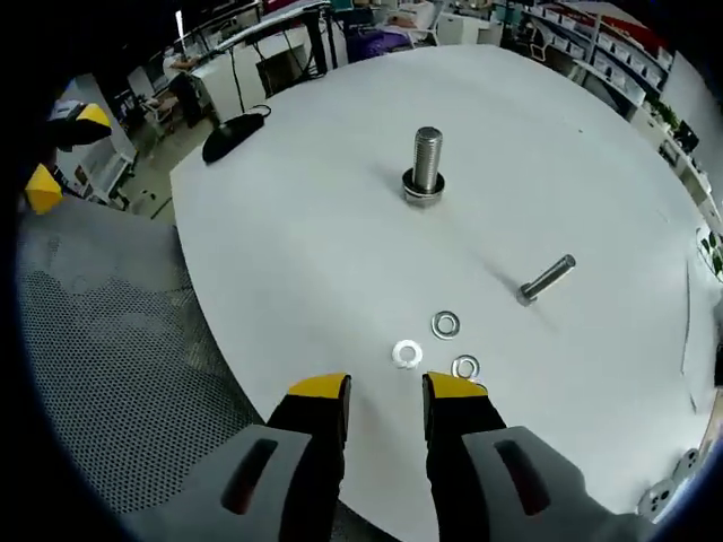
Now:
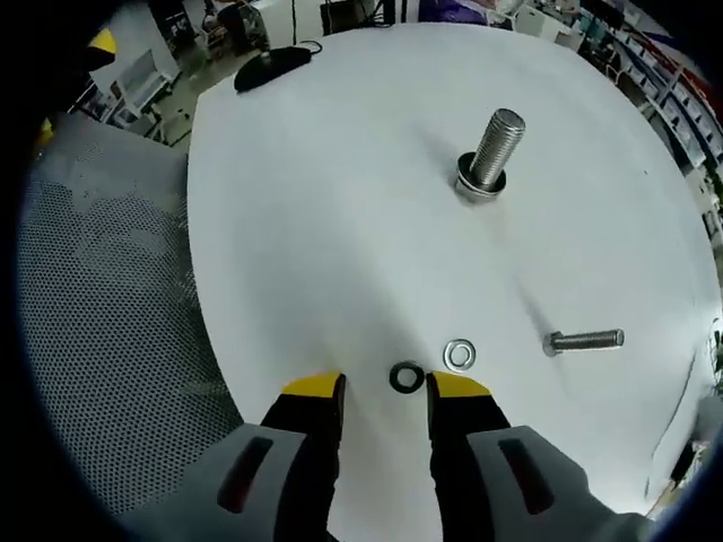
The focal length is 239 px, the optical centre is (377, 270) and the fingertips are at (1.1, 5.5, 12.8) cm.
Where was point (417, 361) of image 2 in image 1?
[410, 339]
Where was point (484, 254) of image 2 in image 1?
[441, 242]
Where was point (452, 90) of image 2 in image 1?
[386, 120]
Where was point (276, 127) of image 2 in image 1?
[249, 189]
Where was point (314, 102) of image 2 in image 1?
[276, 160]
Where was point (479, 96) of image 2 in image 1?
[411, 118]
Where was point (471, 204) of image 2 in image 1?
[421, 208]
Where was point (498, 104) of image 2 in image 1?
[424, 121]
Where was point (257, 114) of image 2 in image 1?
[228, 181]
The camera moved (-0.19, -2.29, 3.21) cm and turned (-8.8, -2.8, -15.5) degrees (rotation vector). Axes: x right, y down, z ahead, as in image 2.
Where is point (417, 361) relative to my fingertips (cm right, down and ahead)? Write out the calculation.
In image 1: (410, 339)
Lens distortion: small
With the camera's turn undone = (410, 339) rotated by (8.8, 2.8, 15.5) degrees = (406, 309)
Disparity in y = 309 - 361 = -52 px
Pixels from centre = 309 - 270 = 39 px
Depth = (focal length · move down - pixels from centre · move ahead) / disparity = (239 · (-2.29) - 39 · 3.21) / (-52) = (-547.31 - 125.19) / (-52) = -672.5 / (-52) = 12.9 cm
Right of the camera ≈ 2.3 cm
Down from the camera ≈ 5.2 cm
From the fingertips = (right, down, depth) - fingertips = (2.3, 5.2, 12.9) - (1.1, 5.5, 12.8) = (1.2, -0.3, 0.1) cm
Between the fingers? yes
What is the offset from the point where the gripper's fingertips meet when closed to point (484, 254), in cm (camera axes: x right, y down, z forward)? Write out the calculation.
In image 1: (441, 242)
Lens distortion: small
With the camera's turn undone = (441, 242) rotated by (8.8, 2.8, 15.5) degrees = (466, 224)
Disparity in y = 224 - 254 = -30 px
Pixels from centre = 224 - 270 = -46 px
Depth = (focal length · move down - pixels from centre · move ahead) / disparity = (239 · (-2.29) - (-46) · 3.21) / (-30) = (-547.31 - (-147.66)) / (-30) = -399.65 / (-30) = 13.3 cm
Right of the camera ≈ 6.4 cm
Down from the camera ≈ -0.9 cm
From the fingertips = (right, down, depth) - fingertips = (6.4, -0.9, 13.3) - (1.1, 5.5, 12.8) = (5.3, -6.4, 0.5) cm
Between the fingers? no
